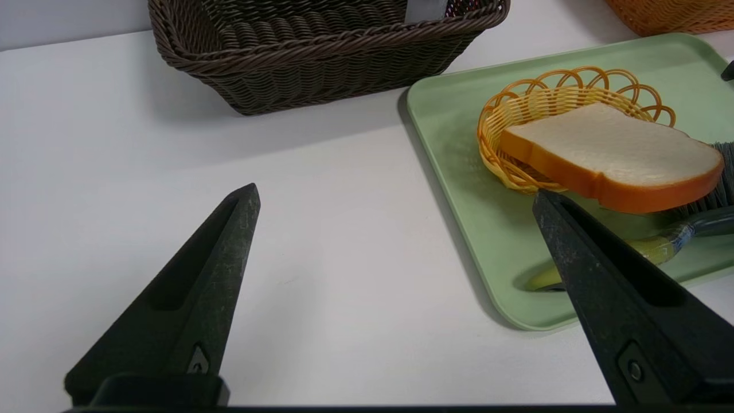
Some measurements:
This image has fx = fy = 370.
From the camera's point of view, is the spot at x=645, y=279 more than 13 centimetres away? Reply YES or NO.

NO

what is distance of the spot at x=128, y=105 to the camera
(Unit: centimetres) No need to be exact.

roughly 38 centimetres

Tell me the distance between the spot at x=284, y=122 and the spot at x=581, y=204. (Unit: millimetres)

roughly 295 millimetres

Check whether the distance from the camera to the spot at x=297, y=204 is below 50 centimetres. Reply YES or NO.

YES

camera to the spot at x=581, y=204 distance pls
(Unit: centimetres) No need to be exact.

roughly 34 centimetres

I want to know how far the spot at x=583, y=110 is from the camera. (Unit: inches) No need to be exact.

roughly 13 inches

